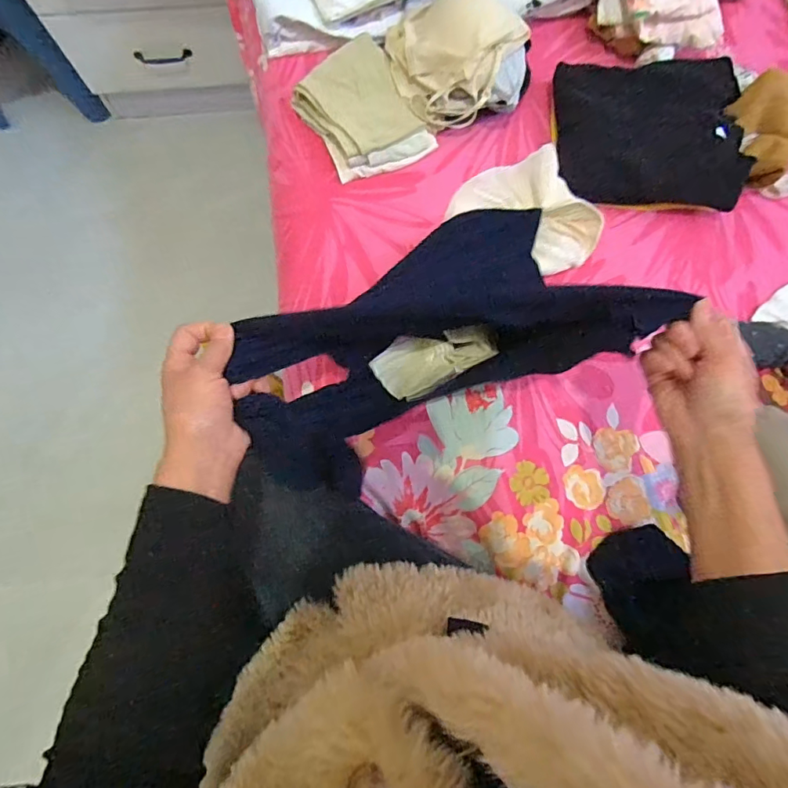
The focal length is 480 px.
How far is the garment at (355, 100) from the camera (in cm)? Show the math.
Edges: (332, 53), (401, 168)
True size: about 18.2 cm
Size in the image = sqrt((401 - 332)^2 + (168 - 53)^2) = 134 px
Distance = focal length * true size / size in the image = 480 * 18.2 / 134 = 65.2 cm
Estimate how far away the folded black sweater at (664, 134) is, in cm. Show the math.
Edges: (557, 159), (753, 159)
True size: about 26.2 cm
Size in the image = 753 - 557 = 196 px
Distance = focal length * true size / size in the image = 480 * 26.2 / 196 = 64.2 cm
